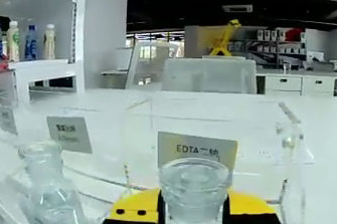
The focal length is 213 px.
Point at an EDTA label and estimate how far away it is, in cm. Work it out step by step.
Position in the image: (197, 149)
Edge pixels: (157, 149), (237, 153)
Apparent span = √((237 − 157)² + (153 − 149)²) = 80 px
Physical span ≈ 5.0 cm
Distance from the camera = focal length × physical span ÷ apparent span = 213 × 5.0 ÷ 80 = 13.3 cm
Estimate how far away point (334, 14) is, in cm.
447.9
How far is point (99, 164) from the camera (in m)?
0.136
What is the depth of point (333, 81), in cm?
194.8
